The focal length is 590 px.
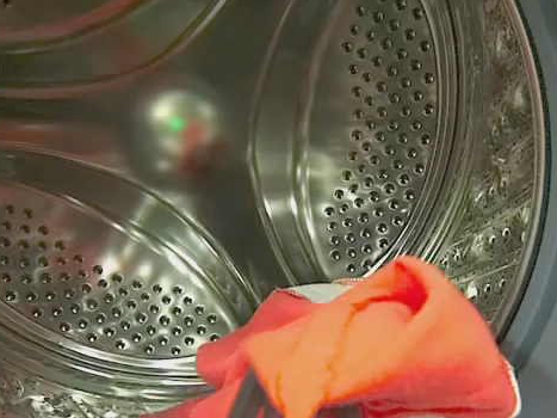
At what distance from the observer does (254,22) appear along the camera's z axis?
0.41 m

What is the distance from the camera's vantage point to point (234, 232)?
1.544 ft

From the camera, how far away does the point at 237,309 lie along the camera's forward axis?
0.49m

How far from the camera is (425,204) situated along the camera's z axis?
1.470 ft

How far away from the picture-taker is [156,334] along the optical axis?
0.48m

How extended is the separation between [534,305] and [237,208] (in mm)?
284

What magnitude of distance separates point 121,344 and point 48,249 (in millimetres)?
97

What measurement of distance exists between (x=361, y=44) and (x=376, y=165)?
3.57 inches

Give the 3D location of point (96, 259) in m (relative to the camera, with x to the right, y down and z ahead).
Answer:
(-0.141, 0.041, 0.459)

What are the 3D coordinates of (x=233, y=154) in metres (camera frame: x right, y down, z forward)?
(-0.033, -0.040, 0.447)

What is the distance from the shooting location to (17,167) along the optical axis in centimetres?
43.1

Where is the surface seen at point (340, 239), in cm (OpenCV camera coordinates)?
(5.1, 2.6, 46.9)

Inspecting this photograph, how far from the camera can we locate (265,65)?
1.383 feet

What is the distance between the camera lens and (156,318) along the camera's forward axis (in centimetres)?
47.9

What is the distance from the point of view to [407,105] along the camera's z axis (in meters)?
0.44

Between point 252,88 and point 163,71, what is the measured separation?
62 mm

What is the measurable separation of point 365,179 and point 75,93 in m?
0.22
